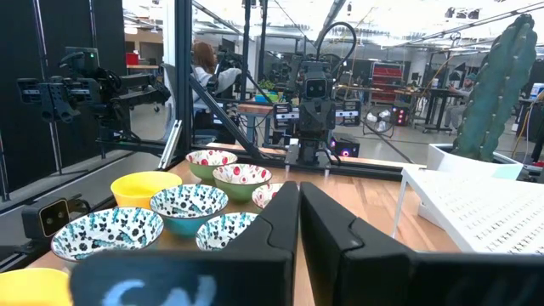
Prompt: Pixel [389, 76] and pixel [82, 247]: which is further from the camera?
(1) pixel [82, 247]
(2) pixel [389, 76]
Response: (2)

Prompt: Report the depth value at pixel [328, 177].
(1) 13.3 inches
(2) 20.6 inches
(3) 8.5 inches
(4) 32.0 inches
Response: (4)

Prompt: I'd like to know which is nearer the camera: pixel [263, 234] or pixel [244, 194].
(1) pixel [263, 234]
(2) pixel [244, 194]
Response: (1)

